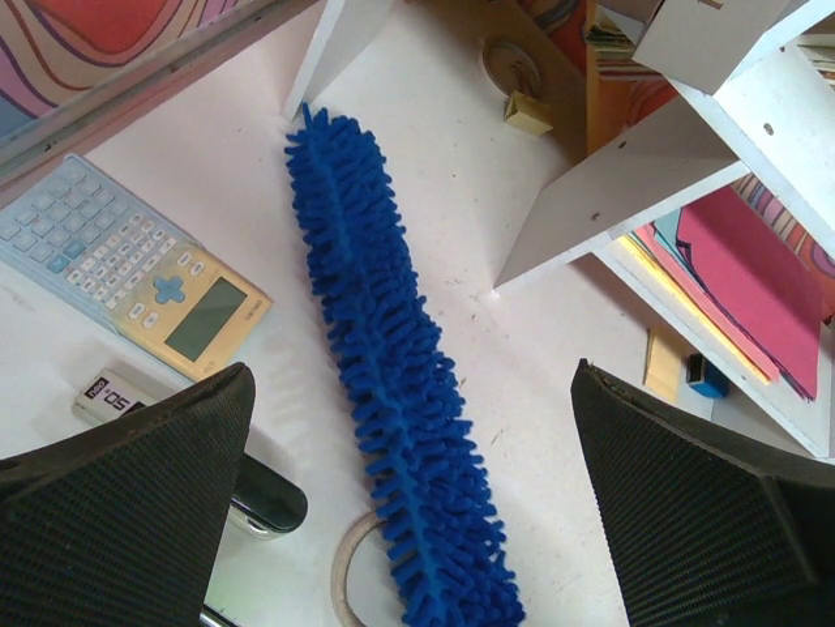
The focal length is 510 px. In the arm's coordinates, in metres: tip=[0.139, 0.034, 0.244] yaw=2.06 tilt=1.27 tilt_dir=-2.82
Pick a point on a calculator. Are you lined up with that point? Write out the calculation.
Calculator: pixel (76, 234)
Where the gripper would land if it went straight down: (245, 444)
Error right in the image ≈ -0.121 m
Error up in the image ≈ 0.122 m
Image right, in the arm's axes = (cos(yaw), sin(yaw)) = (cos(2.06), sin(2.06)) = (-0.470, 0.883)
Image up, in the arm's axes = (-sin(yaw), cos(yaw)) = (-0.883, -0.470)
Move = error right × image right + error up × image up = -0.121 × (-0.470, 0.883) + 0.122 × (-0.883, -0.470) = (-0.051, -0.164) m
New position = tip + move = (0.139, 0.034) + (-0.051, -0.164) = (0.088, -0.130) m
Distance to move = √((-0.051)² + (-0.164)²) = 0.172 m
Lined up (within 0.02 m)? 0.172 ≥ 0.02, so no
